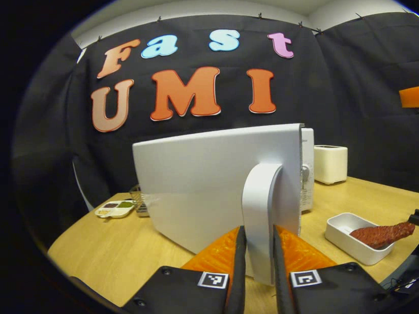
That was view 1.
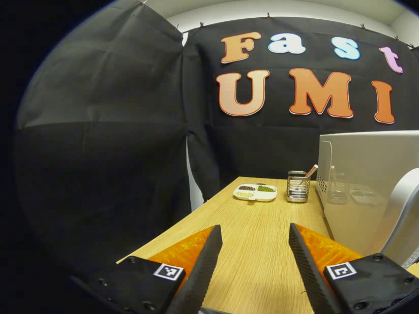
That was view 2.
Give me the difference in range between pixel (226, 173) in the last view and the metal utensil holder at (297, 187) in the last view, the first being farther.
Roughly 567 mm farther from the camera.
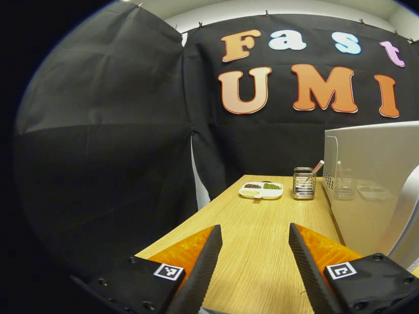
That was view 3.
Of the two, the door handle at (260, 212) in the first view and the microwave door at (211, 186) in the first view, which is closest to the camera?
Closer: the door handle
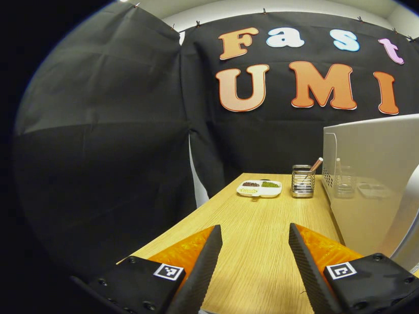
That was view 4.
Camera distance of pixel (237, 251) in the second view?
Depth: 273 mm.
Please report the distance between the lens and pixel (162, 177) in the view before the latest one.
Roughly 829 mm from the viewpoint.
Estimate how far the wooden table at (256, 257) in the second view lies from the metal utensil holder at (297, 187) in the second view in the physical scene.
It's about 351 mm.
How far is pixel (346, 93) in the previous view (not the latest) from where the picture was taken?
566 mm.
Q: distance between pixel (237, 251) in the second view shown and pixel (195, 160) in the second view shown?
Roughly 828 mm in a straight line.
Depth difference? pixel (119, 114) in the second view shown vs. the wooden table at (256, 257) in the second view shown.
That's about 349 mm.
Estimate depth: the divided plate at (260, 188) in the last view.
About 577 mm.
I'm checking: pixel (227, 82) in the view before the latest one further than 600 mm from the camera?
yes
